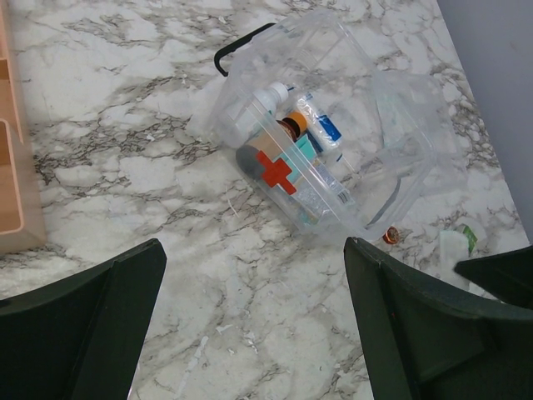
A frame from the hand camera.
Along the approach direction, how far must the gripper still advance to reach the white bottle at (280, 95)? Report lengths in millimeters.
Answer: 279 mm
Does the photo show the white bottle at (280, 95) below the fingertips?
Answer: No
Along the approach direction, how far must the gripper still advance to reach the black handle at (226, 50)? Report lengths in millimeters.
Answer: 255 mm
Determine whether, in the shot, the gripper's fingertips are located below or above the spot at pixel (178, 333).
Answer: Above
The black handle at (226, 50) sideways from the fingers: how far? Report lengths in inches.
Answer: Left: 1.4 in
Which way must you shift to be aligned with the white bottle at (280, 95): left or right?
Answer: Right
